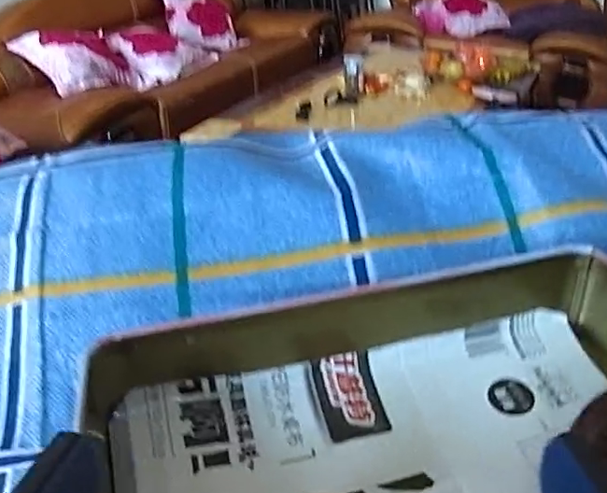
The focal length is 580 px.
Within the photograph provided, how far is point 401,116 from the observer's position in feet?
4.900

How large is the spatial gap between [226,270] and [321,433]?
0.086 m

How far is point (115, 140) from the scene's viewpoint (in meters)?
1.841

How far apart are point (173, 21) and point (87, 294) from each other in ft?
8.952

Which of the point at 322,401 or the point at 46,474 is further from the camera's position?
the point at 322,401

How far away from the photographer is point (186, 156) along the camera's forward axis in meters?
0.279

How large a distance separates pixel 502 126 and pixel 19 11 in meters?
2.460

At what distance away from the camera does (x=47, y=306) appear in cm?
23.2

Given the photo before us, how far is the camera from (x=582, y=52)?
262.4 centimetres

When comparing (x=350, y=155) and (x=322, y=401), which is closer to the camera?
(x=322, y=401)

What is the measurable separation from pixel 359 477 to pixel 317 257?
101 millimetres

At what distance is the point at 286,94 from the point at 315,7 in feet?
6.927

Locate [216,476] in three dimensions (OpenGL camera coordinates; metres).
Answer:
(-0.030, -0.077, -0.181)

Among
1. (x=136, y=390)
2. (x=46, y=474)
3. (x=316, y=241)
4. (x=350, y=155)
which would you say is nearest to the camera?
(x=46, y=474)

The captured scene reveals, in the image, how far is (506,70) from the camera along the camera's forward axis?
1.882 meters

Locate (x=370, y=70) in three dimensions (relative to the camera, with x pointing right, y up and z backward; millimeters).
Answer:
(223, 598, -1865)

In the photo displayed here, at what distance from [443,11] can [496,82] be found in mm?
1485

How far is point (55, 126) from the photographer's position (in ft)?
5.547

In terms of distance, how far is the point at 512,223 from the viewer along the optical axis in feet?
0.854

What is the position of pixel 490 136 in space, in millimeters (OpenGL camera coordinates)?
(98, 59, -287)

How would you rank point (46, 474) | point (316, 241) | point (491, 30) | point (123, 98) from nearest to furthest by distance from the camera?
point (46, 474) < point (316, 241) < point (123, 98) < point (491, 30)

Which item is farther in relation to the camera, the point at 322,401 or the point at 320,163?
the point at 320,163

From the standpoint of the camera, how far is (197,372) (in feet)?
0.658
